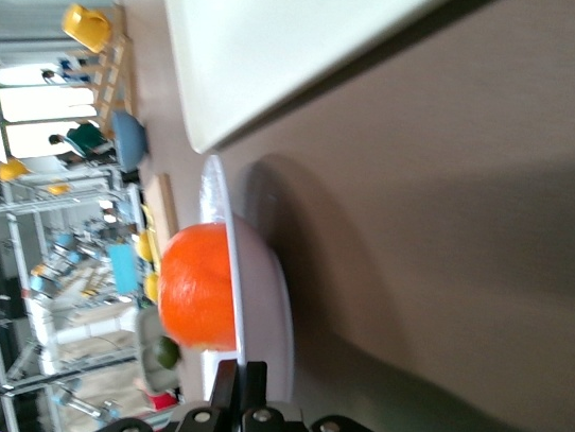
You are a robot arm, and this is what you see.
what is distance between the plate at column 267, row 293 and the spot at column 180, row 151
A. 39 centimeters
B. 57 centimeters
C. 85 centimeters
A.
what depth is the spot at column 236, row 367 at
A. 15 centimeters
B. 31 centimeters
A.
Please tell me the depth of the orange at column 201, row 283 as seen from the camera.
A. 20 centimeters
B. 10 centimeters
A.
